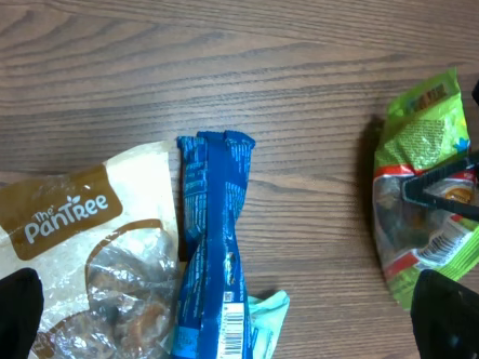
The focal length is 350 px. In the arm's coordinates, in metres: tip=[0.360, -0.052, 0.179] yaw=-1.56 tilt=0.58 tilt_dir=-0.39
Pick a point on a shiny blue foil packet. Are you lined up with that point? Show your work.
Shiny blue foil packet: at (212, 327)
Where the gripper would land: (164, 228)
Offset right in the picture ≈ 0.028 m
Offset up in the picture ≈ -0.059 m
Picture right, in the arm's axes = (cos(yaw), sin(yaw)) = (cos(-1.56), sin(-1.56)) = (0.011, -1.000)
Picture up, in the arm's axes = (-sin(yaw), cos(yaw)) = (1.000, 0.011)
Move = offset right × picture right + offset up × picture up = 0.028 × (0.011, -1.000) + (-0.059) × (1.000, 0.011) = (-0.059, -0.029) m
Goal = tip + move = (0.360, -0.052) + (-0.059, -0.029) = (0.301, -0.081) m
Distance to move = √((-0.059)² + (-0.029)²) = 0.066 m
Lined up (within 0.02 m)? 0.066 ≥ 0.02, so no
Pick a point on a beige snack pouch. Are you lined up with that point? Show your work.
Beige snack pouch: at (80, 225)
Where the gripper would land: (164, 228)
Offset right in the picture ≈ -0.056 m
Offset up in the picture ≈ 0.004 m
Picture right, in the arm's axes = (cos(yaw), sin(yaw)) = (cos(-1.56), sin(-1.56)) = (0.011, -1.000)
Picture up, in the arm's axes = (-sin(yaw), cos(yaw)) = (1.000, 0.011)
Move = offset right × picture right + offset up × picture up = -0.056 × (0.011, -1.000) + 0.004 × (1.000, 0.011) = (0.003, 0.056) m
Goal = tip + move = (0.360, -0.052) + (0.003, 0.056) = (0.363, 0.004) m
Distance to move = √(0.003² + 0.056²) = 0.056 m
Lined up (within 0.02 m)? 0.056 ≥ 0.02, so no
